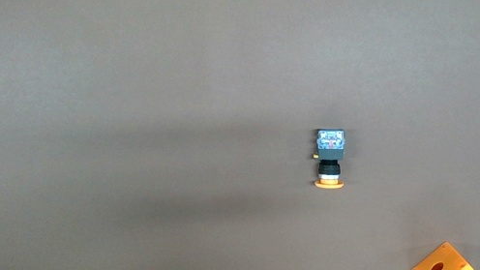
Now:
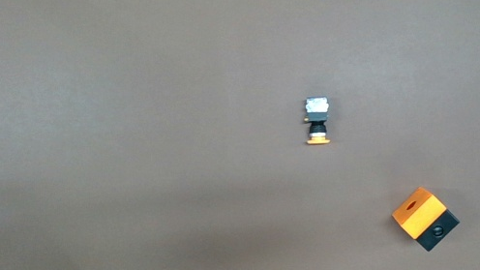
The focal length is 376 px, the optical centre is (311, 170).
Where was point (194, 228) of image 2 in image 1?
out of view
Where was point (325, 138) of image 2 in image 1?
[338, 182]
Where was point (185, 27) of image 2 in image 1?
[163, 24]
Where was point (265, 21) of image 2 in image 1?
[270, 25]
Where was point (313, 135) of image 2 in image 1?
[323, 177]
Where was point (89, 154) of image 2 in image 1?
[31, 180]
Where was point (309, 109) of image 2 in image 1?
[320, 145]
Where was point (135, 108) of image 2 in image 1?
[93, 126]
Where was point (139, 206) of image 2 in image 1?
[98, 247]
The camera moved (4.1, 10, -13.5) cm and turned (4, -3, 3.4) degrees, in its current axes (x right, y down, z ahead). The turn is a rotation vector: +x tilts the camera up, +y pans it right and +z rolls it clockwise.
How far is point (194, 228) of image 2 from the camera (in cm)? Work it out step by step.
In image 1: out of view, so can't triangulate
Depth by eye: about 67.8 cm
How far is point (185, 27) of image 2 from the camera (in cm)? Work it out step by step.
In image 1: (163, 24)
Lens distortion: small
Without the rotation = (163, 24) rotated by (-4, 3, -3.4) degrees = (181, 64)
Parallax in y = 64 - 27 = 37 px
Pixels from centre = 64 - 170 = -106 px
Depth = (focal length * move down - pixels from centre * move ahead) / parallax = (376 * 10 - (-106) * (-13.5)) / 37 = (3760 - 1431) / 37 = 2329 / 37 = 62.9 cm
